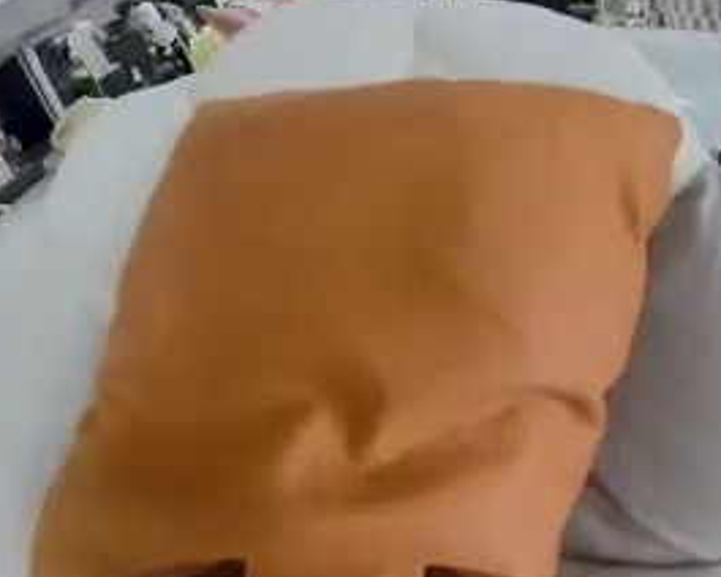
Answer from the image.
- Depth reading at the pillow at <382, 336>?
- 193 mm
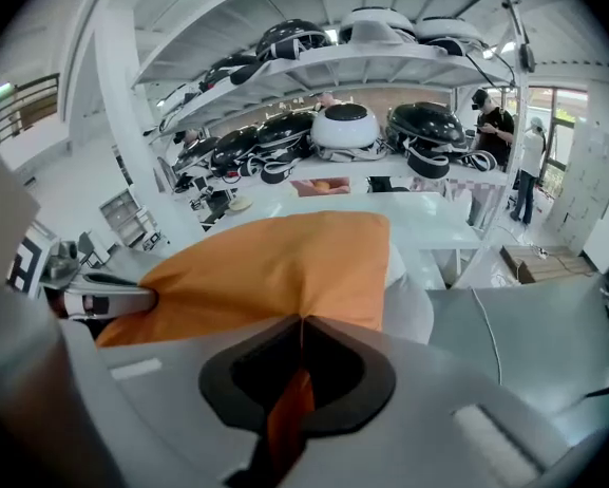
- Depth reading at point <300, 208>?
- 1204 mm
